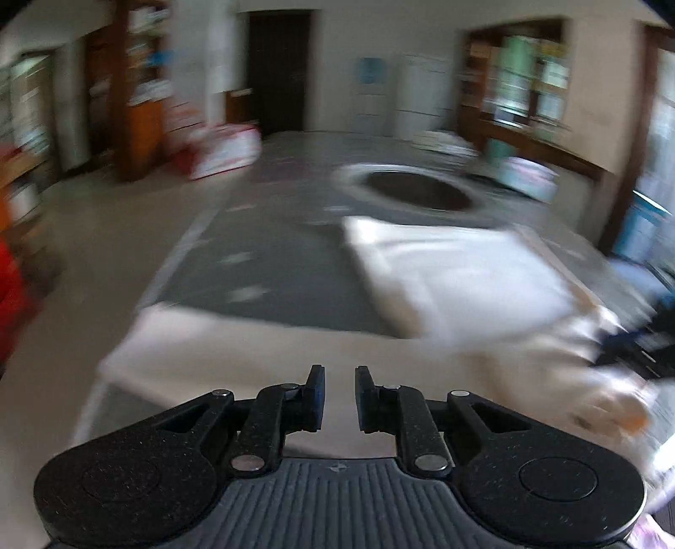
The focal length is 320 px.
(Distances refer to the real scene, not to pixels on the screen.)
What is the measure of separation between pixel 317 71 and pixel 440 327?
180.31 inches

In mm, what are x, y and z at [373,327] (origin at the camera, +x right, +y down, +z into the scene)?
(27, 25, 252)

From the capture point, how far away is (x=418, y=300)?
0.272m

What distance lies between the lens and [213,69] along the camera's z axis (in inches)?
105.07

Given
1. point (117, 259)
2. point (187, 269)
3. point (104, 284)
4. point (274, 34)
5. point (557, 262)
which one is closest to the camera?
point (187, 269)

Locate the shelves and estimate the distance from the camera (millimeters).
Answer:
(143, 84), 2343 millimeters

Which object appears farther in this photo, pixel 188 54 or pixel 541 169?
pixel 188 54

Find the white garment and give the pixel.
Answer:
[443, 270]

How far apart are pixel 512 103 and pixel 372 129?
6.818 feet

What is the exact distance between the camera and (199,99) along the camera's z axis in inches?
111.96

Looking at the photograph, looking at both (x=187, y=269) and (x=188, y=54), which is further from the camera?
(x=188, y=54)

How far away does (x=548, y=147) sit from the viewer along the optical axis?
4.696 ft

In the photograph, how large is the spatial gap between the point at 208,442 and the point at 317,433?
0.394 ft

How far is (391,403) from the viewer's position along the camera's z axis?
101 millimetres

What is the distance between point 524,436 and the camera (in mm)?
63

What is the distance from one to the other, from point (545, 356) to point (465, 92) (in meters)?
4.737

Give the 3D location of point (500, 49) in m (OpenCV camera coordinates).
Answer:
(2.104, -3.249, 2.736)

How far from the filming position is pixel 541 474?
0.049 metres

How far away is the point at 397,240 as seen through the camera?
358mm

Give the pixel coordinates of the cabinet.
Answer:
[523,80]
